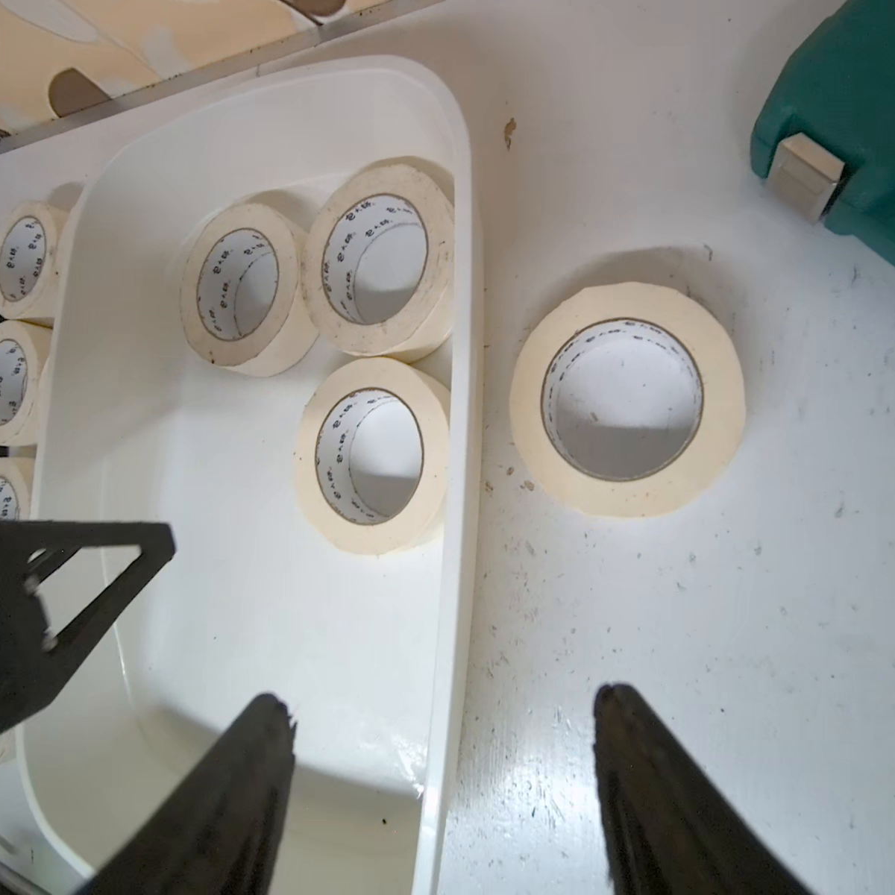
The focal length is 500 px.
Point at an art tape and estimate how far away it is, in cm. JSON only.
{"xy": [27, 259], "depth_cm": 52.4}
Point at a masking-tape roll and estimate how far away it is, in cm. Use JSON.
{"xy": [638, 312], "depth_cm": 26.0}
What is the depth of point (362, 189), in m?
0.328
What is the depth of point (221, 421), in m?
0.410
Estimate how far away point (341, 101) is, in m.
0.300
